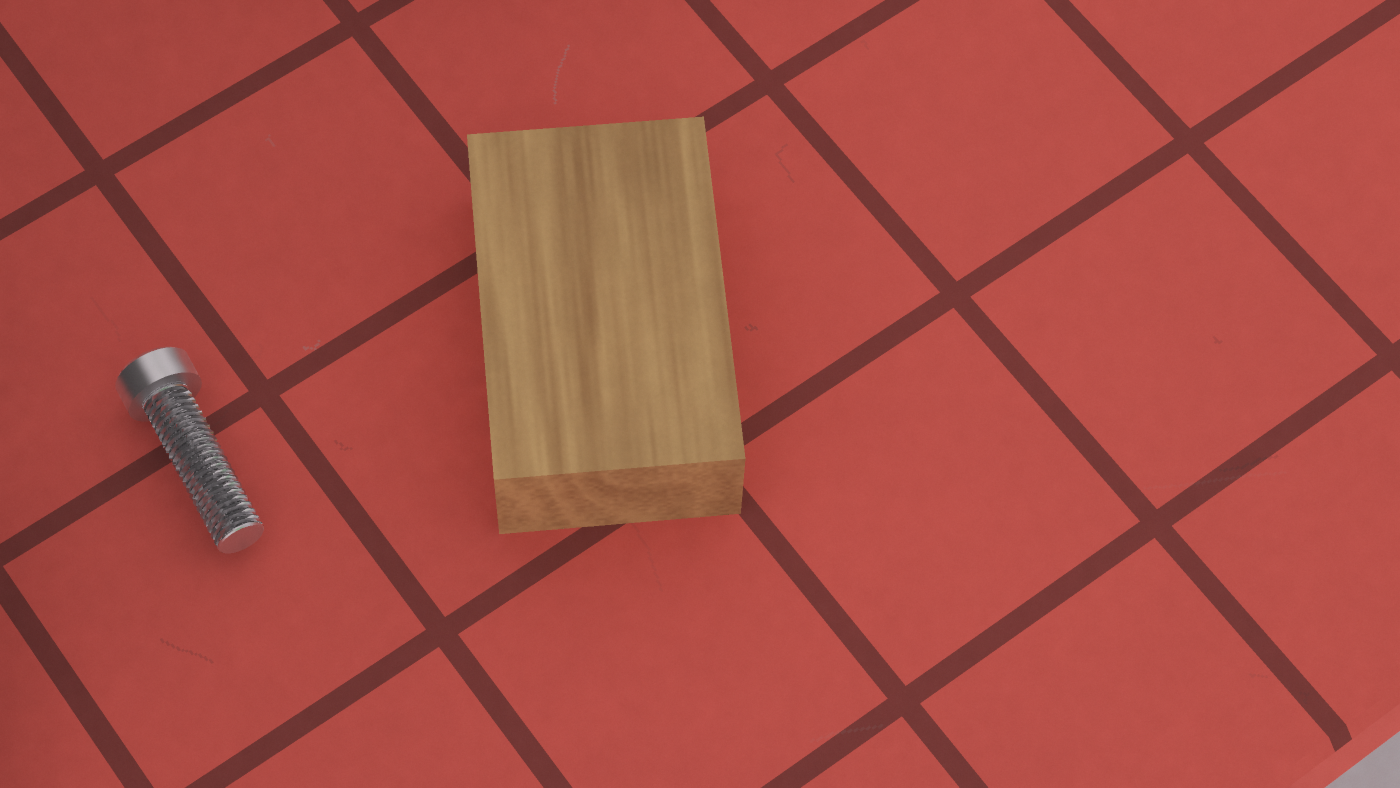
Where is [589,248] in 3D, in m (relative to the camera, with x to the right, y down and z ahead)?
(-0.017, -0.023, 0.445)

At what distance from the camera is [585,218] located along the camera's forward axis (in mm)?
448

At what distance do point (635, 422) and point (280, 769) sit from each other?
0.074m

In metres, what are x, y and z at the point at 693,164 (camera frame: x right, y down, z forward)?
(-0.001, -0.036, 0.453)

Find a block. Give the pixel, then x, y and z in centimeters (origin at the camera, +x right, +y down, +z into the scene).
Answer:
(604, 326), at (-1.5, -1.0, 43.9)

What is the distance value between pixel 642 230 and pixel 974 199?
61mm

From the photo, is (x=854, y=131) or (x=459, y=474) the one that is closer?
(x=459, y=474)

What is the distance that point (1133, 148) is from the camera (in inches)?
18.88

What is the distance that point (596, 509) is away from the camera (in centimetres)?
44.1

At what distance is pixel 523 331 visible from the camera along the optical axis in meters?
0.439

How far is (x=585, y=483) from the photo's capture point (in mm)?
432

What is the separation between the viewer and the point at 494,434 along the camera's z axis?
431 millimetres

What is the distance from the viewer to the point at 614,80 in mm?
483

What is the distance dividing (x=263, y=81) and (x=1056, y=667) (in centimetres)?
16.5

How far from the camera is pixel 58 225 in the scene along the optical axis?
46.8 centimetres

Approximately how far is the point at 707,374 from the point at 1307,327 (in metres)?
0.102

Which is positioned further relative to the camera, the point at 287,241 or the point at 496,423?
the point at 287,241
